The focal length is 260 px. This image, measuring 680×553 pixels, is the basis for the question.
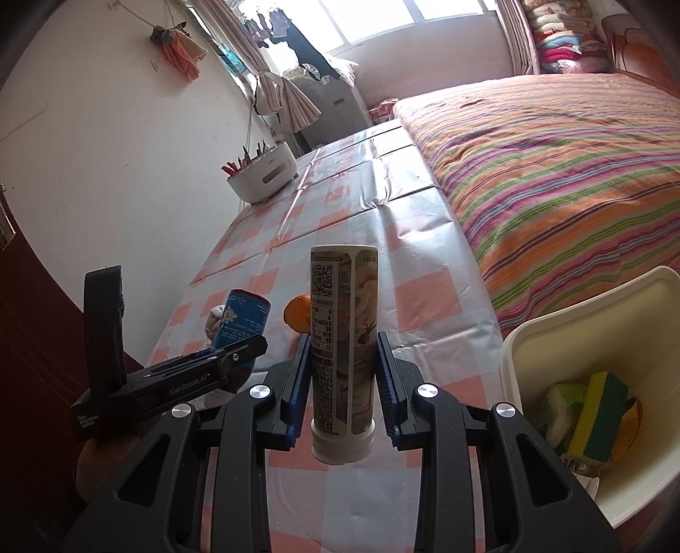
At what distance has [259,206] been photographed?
2.410ft

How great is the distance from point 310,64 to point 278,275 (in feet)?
5.987

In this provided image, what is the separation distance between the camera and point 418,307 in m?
0.224

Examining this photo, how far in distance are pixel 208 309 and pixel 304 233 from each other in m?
0.215

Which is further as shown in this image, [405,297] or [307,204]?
[307,204]

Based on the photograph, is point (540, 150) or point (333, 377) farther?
point (540, 150)

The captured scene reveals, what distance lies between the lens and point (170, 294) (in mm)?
700

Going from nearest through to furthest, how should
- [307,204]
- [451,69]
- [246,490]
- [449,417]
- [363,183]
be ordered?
1. [246,490]
2. [449,417]
3. [363,183]
4. [307,204]
5. [451,69]

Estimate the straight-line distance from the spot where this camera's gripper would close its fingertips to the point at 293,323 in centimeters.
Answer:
13.5

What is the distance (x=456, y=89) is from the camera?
0.912m

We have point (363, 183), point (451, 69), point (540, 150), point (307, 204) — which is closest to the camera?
point (540, 150)

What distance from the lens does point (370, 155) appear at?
607mm

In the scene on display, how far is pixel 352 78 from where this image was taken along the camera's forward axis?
1.649 metres

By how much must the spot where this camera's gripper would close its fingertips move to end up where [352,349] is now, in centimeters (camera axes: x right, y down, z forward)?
(0.3, -0.9, -2.9)

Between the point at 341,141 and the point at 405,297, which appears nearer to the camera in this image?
the point at 405,297

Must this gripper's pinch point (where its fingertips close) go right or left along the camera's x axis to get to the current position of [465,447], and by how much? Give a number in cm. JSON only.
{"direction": "right", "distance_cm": 3.1}

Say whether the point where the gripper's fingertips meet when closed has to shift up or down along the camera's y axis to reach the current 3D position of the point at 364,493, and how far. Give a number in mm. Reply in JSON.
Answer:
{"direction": "down", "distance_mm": 104}

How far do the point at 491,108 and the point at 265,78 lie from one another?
4.771 ft

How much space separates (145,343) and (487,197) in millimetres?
851

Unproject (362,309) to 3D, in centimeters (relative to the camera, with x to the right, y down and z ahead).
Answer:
(0.8, 1.2, 10.0)

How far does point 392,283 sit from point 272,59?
218.5 cm

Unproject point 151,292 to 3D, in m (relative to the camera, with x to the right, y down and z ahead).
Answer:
(-0.574, 0.040, 0.635)

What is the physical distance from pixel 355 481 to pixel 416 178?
42.9 centimetres

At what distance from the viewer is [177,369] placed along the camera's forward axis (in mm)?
139

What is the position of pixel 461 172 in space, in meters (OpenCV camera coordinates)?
(0.196, -0.174, 0.369)

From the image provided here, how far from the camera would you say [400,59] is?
5.914 feet

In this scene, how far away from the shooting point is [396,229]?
0.324 metres
